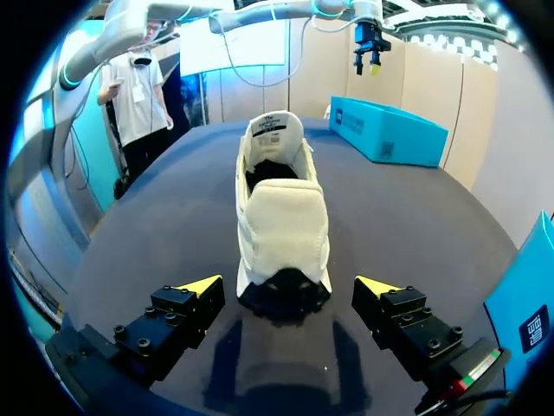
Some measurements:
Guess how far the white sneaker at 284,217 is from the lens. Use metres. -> 0.099 m
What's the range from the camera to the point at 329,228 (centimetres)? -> 24.3 cm
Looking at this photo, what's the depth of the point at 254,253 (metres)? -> 0.109 m
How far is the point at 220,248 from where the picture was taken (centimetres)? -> 21.1 cm
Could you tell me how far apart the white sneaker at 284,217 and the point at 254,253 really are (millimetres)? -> 31 mm
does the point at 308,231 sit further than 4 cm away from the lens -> yes
